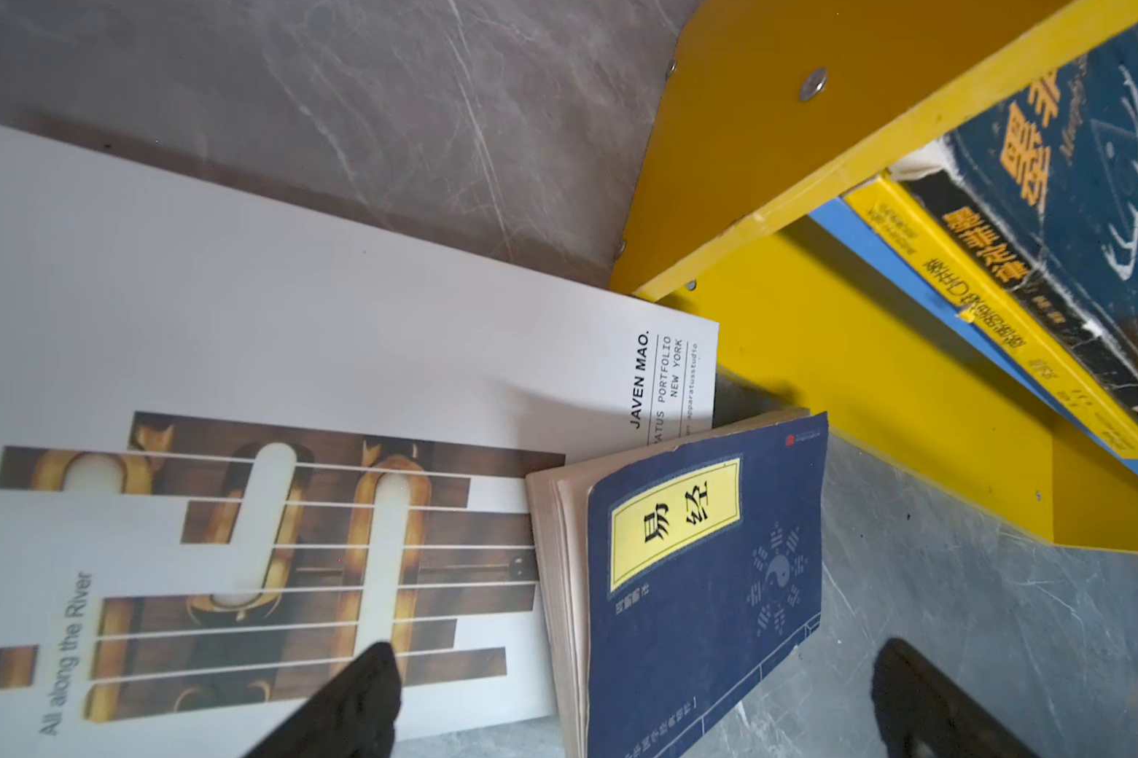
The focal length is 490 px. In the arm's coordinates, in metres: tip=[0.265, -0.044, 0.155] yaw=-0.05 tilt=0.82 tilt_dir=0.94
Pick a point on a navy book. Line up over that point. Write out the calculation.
Navy book: pixel (1068, 184)
Where the gripper would land: (483, 581)
Gap right in the picture ~ 0.153 m
Gap up in the picture ~ 0.128 m
Picture right, in the arm's axes = (cos(yaw), sin(yaw)) = (cos(-0.05), sin(-0.05)) = (0.999, -0.050)
Picture up, in the arm's axes = (-sin(yaw), cos(yaw)) = (0.050, 0.999)
Move = gap right * picture right + gap up * picture up = 0.153 * (0.999, -0.050) + 0.128 * (0.050, 0.999) = (0.159, 0.120) m
Goal = tip + move = (0.265, -0.044) + (0.159, 0.120) = (0.424, 0.076) m
Distance to move = sqrt(0.159**2 + 0.120**2) = 0.199 m
Lined up before moving (within 0.02 m)? 0.199 >= 0.02, so no
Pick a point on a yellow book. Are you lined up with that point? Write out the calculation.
Yellow book: pixel (883, 202)
Where the gripper would land: (483, 581)
Gap right in the picture ~ 0.079 m
Gap up in the picture ~ 0.110 m
Picture right, in the arm's axes = (cos(yaw), sin(yaw)) = (cos(-0.05), sin(-0.05)) = (0.999, -0.050)
Picture up, in the arm's axes = (-sin(yaw), cos(yaw)) = (0.050, 0.999)
Move = gap right * picture right + gap up * picture up = 0.079 * (0.999, -0.050) + 0.110 * (0.050, 0.999) = (0.084, 0.106) m
Goal = tip + move = (0.265, -0.044) + (0.084, 0.106) = (0.349, 0.062) m
Distance to move = sqrt(0.084**2 + 0.106**2) = 0.135 m
Lined up (within 0.02 m)? 0.135 >= 0.02, so no
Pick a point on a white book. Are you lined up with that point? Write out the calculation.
White book: pixel (266, 396)
Where the gripper would land: (483, 581)
Gap right in the picture ~ -0.075 m
Gap up in the picture ~ 0.061 m
Picture right, in the arm's axes = (cos(yaw), sin(yaw)) = (cos(-0.05), sin(-0.05)) = (0.999, -0.050)
Picture up, in the arm's axes = (-sin(yaw), cos(yaw)) = (0.050, 0.999)
Move = gap right * picture right + gap up * picture up = -0.075 * (0.999, -0.050) + 0.061 * (0.050, 0.999) = (-0.072, 0.065) m
Goal = tip + move = (0.265, -0.044) + (-0.072, 0.065) = (0.193, 0.021) m
Distance to move = sqrt((-0.072)**2 + 0.065**2) = 0.097 m
Lined up (within 0.02 m)? 0.097 >= 0.02, so no
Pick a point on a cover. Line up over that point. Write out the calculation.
Cover: pixel (708, 517)
Where the gripper would land: (483, 581)
Gap right in the picture ~ 0.100 m
Gap up in the picture ~ 0.021 m
Picture right, in the arm's axes = (cos(yaw), sin(yaw)) = (cos(-0.05), sin(-0.05)) = (0.999, -0.050)
Picture up, in the arm's axes = (-sin(yaw), cos(yaw)) = (0.050, 0.999)
Move = gap right * picture right + gap up * picture up = 0.100 * (0.999, -0.050) + 0.021 * (0.050, 0.999) = (0.101, 0.016) m
Goal = tip + move = (0.265, -0.044) + (0.101, 0.016) = (0.366, -0.028) m
Distance to move = sqrt(0.101**2 + 0.016**2) = 0.102 m
Lined up before moving (within 0.02 m)? 0.102 >= 0.02, so no
